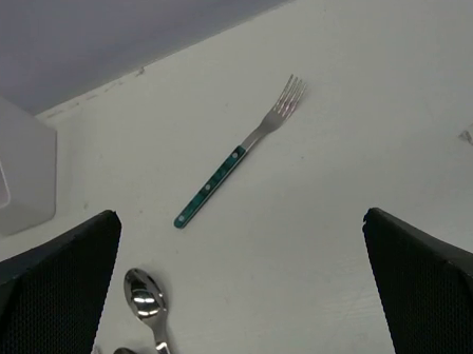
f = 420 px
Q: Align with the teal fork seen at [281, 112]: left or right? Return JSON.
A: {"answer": "right"}
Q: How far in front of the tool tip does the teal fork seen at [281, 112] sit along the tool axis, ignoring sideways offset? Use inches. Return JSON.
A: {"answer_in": 10.4}
